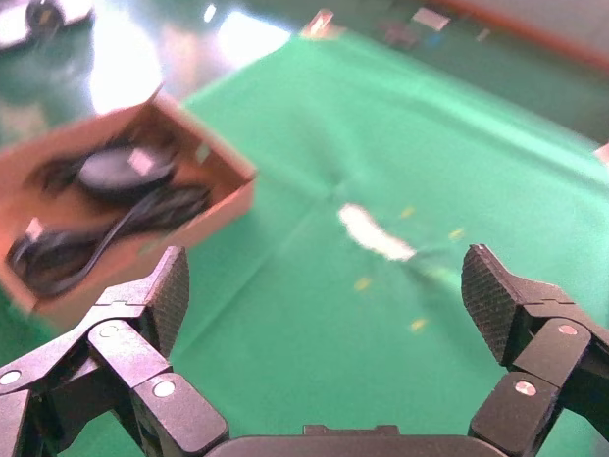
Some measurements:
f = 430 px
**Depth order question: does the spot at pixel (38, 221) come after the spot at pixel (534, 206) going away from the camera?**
no

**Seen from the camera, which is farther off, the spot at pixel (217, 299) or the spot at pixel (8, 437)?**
spot at pixel (217, 299)

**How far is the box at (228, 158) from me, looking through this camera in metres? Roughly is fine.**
0.42

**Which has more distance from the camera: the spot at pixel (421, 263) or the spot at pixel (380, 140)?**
spot at pixel (380, 140)

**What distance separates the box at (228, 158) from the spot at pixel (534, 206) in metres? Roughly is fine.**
0.36

